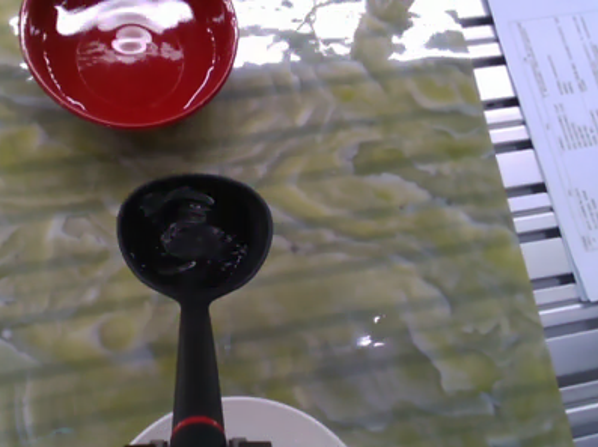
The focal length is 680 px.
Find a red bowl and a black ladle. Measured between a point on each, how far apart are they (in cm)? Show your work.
Red bowl: at (127, 57), depth: about 54.9 cm
Black ladle: at (195, 226), depth: about 29.5 cm
Gap in the image plane: about 16.2 cm
Depth gap = 54.9 - 29.5 = 25.4 cm
Distance = sqrt(gap in the image plane^2 + depth gap^2) = sqrt(16.2^2 + 25.4^2) = 30.1 cm
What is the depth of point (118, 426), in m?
0.496
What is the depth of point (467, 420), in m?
0.528
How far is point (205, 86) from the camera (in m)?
0.525
